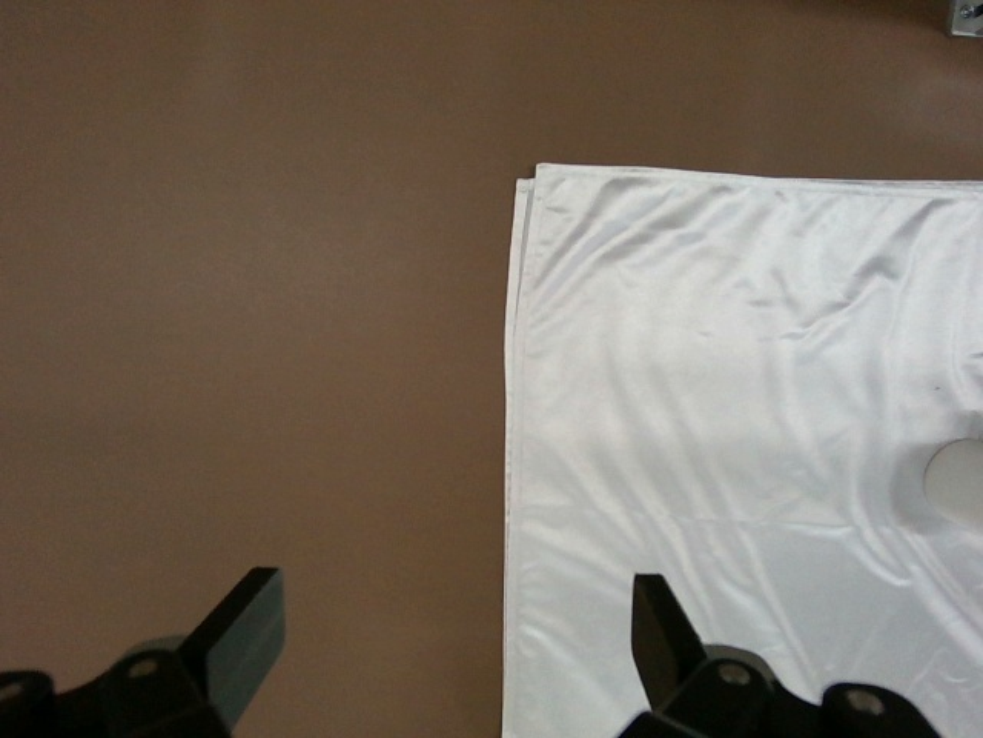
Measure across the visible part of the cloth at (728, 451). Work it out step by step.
Real size ≈ 44.3 cm
Edge pixels: (507, 451), (934, 451)
Size in pixels = 934 − 507 = 427 px
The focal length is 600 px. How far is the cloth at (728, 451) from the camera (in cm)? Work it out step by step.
Distance from the camera = focal length × real size ÷ size in pixels = 600 × 44.3 ÷ 427 = 62.2 cm
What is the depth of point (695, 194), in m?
0.576
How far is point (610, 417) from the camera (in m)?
0.600
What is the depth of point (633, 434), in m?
0.602
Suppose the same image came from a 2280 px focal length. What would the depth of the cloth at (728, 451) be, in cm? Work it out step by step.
Distance from the camera = focal length × real size ÷ size in pixels = 2280 × 44.3 ÷ 427 = 236.5 cm
